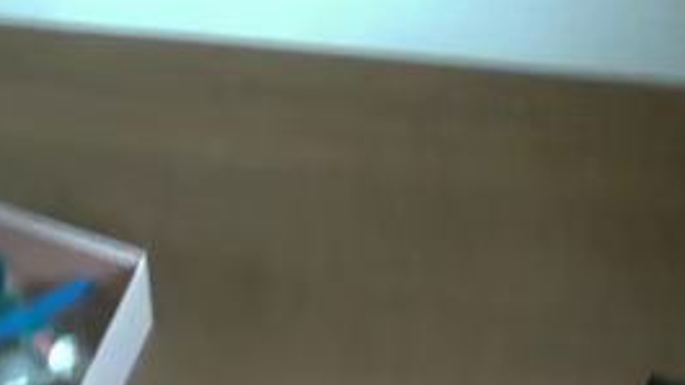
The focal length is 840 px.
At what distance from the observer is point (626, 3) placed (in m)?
0.768

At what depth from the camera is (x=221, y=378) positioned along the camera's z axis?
59.4 cm

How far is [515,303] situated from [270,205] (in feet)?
0.656

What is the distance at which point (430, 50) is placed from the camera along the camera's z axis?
2.669ft

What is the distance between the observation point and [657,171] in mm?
766

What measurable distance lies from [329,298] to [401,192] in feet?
0.397

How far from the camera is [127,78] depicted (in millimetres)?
757

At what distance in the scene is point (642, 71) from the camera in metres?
0.831

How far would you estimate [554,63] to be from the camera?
82.4 cm

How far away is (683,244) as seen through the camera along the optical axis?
0.722 meters

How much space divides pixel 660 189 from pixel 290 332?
13.45 inches

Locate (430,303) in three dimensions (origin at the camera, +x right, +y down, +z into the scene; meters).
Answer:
(0.062, 0.081, 0.655)

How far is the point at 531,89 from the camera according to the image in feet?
2.662

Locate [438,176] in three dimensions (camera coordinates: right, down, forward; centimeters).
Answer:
(7.7, -1.4, 73.3)

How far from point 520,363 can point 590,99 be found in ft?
0.951

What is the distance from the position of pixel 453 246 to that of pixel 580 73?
25.0 cm

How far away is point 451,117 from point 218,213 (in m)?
0.233

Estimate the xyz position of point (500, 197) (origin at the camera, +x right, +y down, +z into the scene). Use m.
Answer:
(0.125, 0.002, 0.727)
